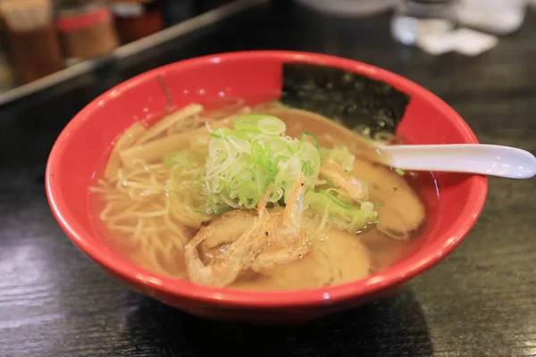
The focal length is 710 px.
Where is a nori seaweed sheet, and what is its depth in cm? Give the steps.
Location: (343, 96)
Edges: (283, 79), (404, 112)
Size in pixels = sqrt((404 - 283)^2 + (112 - 79)^2) = 125 px
True size ≈ 7.1 cm
Distance = focal length * true size / size in pixels = 710 * 7.1 / 125 = 40.3 cm
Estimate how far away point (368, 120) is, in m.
0.40
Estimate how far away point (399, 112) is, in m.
0.38
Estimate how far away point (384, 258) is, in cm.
32.0
